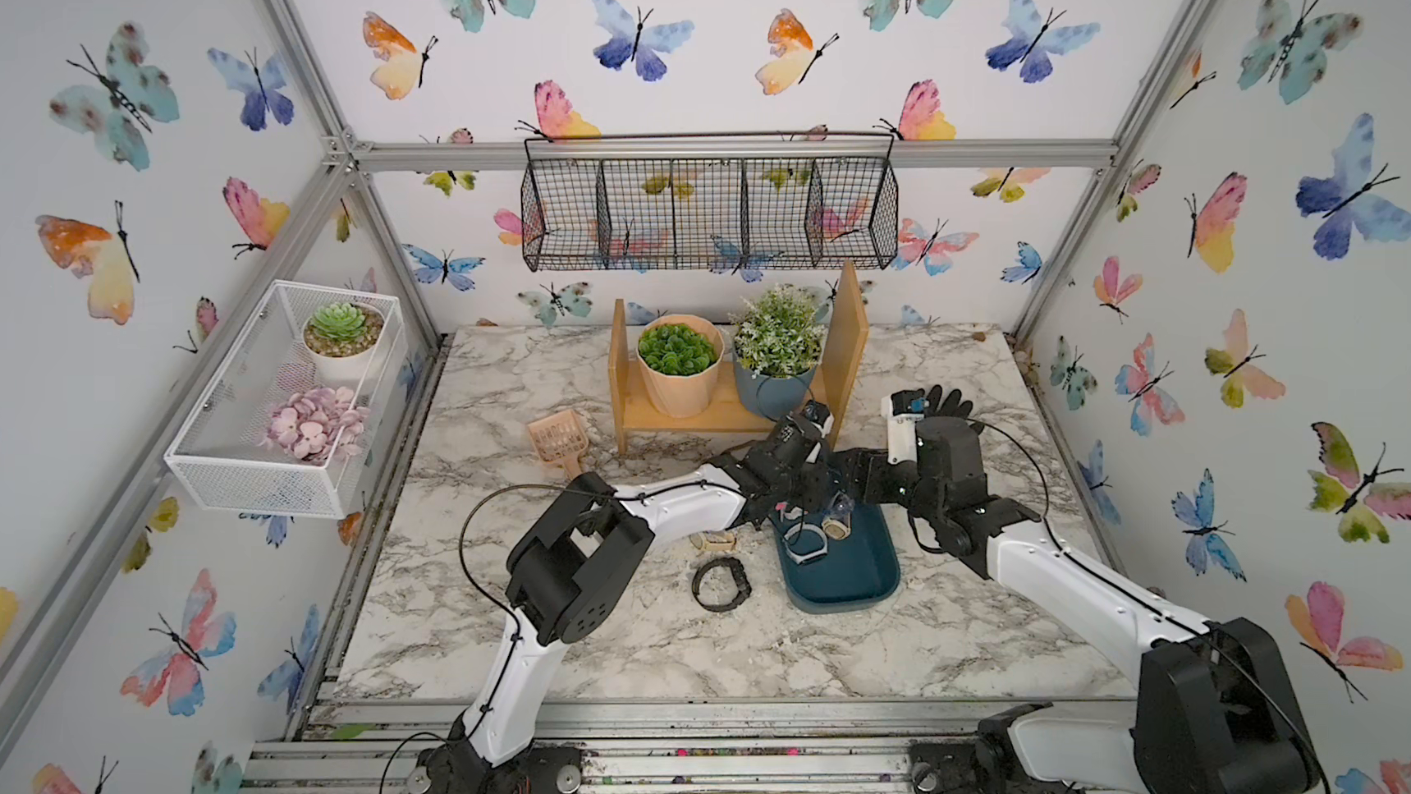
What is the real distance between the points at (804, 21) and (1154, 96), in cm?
50.4
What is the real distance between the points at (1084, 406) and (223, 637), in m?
1.325
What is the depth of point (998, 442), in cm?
107.4
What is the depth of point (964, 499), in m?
0.674
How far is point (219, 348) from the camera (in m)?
0.675
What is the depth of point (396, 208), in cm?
104.1
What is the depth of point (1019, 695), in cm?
82.0
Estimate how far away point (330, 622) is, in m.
0.928
